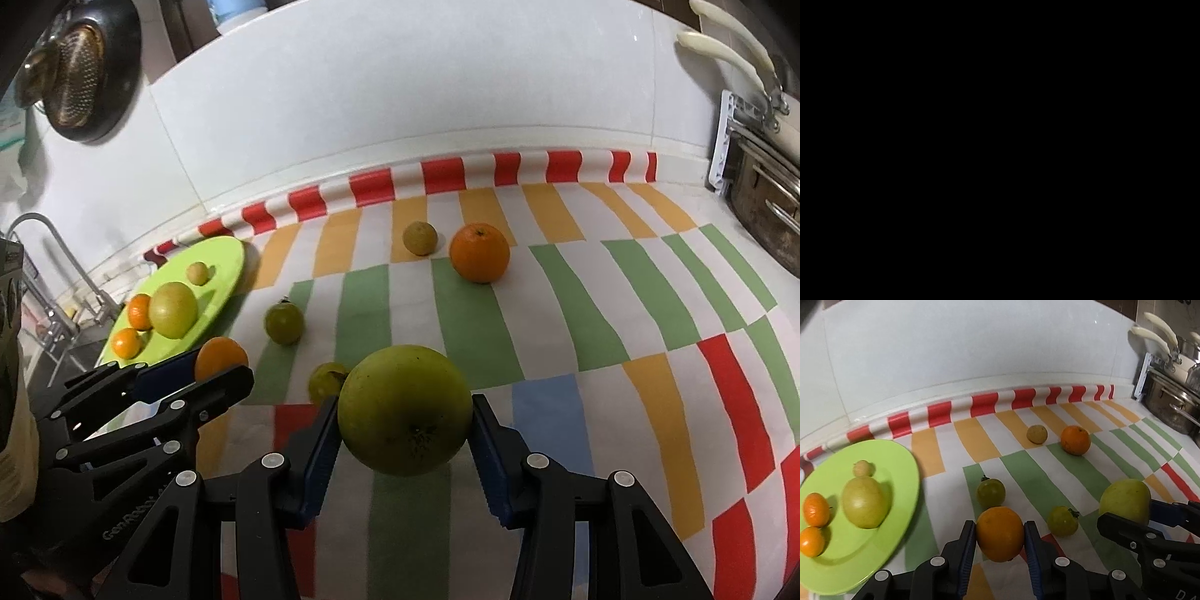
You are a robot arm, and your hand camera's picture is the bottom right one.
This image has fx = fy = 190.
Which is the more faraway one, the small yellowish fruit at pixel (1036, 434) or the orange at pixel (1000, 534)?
the small yellowish fruit
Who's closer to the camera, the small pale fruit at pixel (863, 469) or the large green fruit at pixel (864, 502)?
the large green fruit
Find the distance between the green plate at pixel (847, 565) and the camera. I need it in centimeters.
12.1 cm
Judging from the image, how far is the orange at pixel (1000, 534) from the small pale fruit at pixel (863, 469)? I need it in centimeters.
19.2 cm
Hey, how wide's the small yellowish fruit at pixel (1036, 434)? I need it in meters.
0.030 m
